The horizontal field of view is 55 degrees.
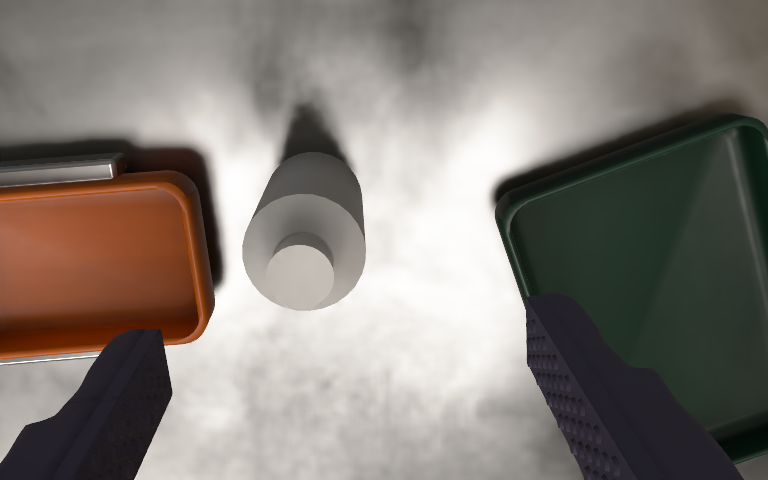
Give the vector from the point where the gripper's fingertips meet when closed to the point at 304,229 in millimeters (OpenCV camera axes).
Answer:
(-14, -27, 39)

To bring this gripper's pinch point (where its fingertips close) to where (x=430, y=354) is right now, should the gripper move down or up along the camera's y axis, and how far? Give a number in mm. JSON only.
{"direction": "down", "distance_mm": 23}

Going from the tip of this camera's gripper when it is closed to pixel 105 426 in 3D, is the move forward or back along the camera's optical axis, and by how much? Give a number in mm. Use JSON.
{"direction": "back", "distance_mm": 41}

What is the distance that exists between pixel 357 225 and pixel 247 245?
3.2 cm

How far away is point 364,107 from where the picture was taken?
0.887 feet

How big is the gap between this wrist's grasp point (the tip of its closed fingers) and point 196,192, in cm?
11.7

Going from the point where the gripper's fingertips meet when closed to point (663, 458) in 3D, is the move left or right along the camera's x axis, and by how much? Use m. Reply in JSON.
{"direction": "right", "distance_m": 0.047}

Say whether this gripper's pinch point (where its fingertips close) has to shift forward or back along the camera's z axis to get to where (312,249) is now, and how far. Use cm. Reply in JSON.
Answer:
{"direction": "forward", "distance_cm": 2.7}

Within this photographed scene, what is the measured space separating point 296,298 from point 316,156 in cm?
7.8

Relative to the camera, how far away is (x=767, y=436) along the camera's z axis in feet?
1.00

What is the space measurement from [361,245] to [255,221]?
31 millimetres

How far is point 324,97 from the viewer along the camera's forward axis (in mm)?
269

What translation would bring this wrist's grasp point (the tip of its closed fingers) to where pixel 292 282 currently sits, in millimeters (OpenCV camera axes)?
(-16, -13, 29)

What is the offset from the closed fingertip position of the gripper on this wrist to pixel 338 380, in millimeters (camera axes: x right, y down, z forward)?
(-11, 34, 137)

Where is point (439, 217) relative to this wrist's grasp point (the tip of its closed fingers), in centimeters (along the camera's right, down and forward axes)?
(3.0, -3.3, 11.8)

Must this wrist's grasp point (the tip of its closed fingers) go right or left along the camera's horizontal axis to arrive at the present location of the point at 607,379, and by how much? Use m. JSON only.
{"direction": "right", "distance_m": 0.046}

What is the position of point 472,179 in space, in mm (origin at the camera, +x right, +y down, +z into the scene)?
(34, -23, 280)

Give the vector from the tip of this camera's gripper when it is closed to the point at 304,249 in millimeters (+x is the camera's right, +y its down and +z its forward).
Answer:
(-13, -21, 27)

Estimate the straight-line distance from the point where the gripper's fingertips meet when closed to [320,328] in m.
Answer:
0.13

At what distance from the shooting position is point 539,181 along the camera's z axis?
0.899 ft
